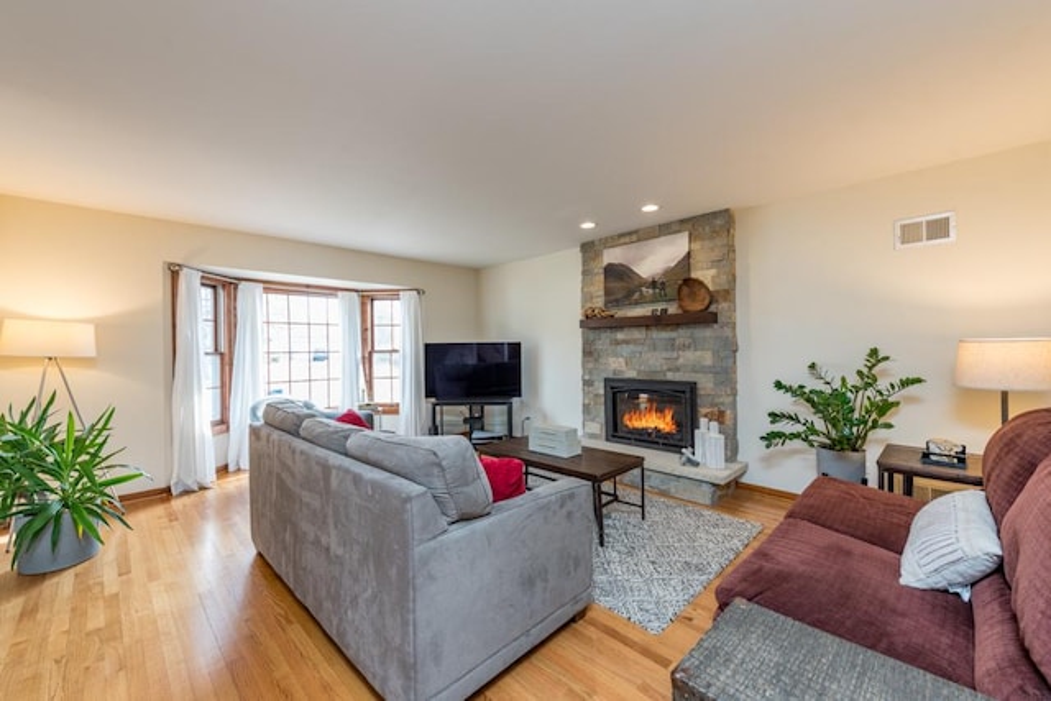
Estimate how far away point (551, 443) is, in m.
3.066
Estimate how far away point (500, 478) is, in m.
1.826
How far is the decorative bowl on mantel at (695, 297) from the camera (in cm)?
378.7
